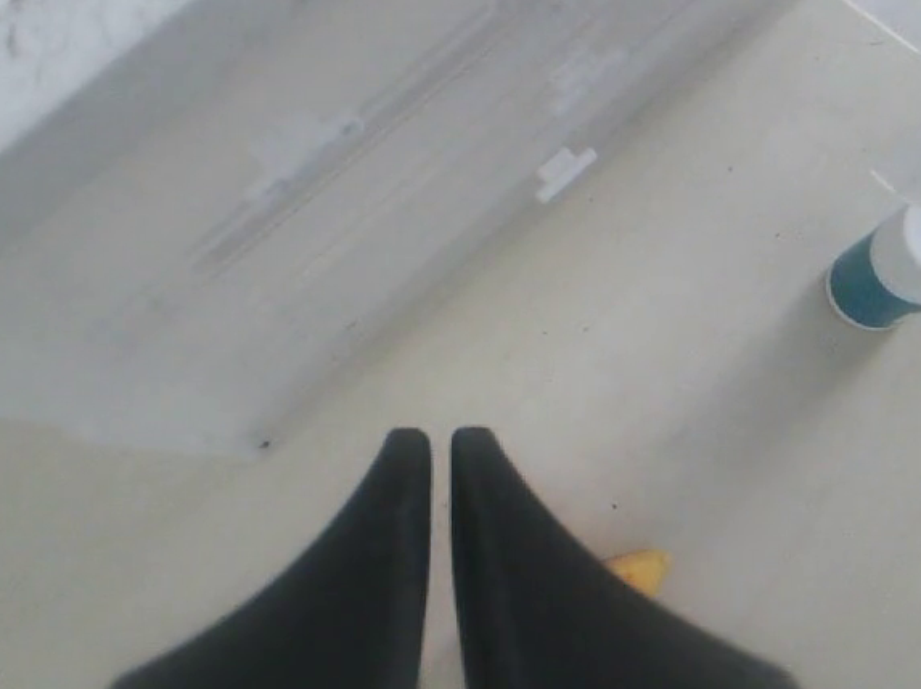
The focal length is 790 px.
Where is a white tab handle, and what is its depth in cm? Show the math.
Position in the image: (568, 172)
Opposite edges: (536, 192), (586, 147)
Apparent size = √((586 - 536)² + (192 - 147)²) = 67 px
Actual size ≈ 3.1 cm
Depth = focal length · actual size / apparent size = 790 · 3.1 / 67 = 36.6 cm
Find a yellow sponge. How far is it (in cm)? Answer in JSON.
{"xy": [640, 570], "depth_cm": 30.5}
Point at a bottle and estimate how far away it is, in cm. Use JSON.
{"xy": [902, 272], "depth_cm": 27.6}
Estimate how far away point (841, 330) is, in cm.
32.9
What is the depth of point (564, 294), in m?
0.347
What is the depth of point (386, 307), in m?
0.356
